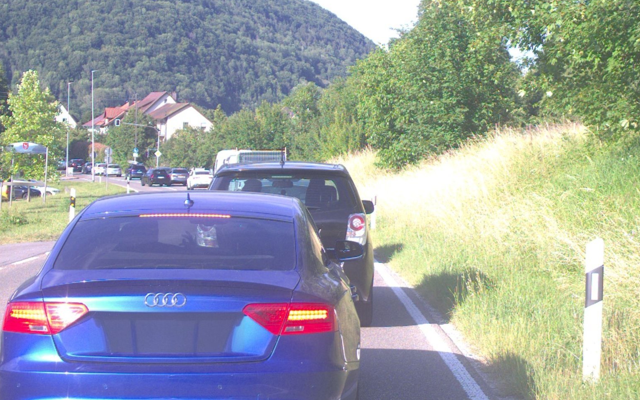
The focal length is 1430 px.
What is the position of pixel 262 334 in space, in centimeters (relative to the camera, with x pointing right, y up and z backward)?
(-26, -61, -648)

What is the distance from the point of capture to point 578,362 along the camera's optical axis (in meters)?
10.7

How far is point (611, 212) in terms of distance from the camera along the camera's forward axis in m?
21.2

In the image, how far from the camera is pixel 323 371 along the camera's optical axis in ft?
21.5

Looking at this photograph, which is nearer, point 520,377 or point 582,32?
point 520,377

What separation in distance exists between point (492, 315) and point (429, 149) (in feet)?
147

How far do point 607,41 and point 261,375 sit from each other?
18919 millimetres

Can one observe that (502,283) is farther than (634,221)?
No

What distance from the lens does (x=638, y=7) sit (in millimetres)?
23014

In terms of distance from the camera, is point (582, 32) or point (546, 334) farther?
point (582, 32)

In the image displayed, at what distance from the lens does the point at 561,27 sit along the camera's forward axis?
75.7ft

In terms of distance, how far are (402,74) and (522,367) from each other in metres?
55.4

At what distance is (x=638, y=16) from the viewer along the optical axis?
2435cm

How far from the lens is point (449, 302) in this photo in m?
16.3

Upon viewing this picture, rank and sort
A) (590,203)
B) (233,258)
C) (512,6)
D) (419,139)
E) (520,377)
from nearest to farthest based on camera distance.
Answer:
1. (233,258)
2. (520,377)
3. (590,203)
4. (512,6)
5. (419,139)

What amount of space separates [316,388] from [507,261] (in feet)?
42.5

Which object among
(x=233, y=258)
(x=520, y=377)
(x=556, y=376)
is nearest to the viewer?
(x=233, y=258)

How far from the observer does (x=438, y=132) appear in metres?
57.5

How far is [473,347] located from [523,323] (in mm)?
517

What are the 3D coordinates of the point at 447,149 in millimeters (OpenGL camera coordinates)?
(5165, 2045, -57731)

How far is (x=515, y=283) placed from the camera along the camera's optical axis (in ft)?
53.1

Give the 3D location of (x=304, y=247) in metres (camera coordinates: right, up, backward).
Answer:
(-0.07, -0.22, -6.71)

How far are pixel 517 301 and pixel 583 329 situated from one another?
9.84 feet
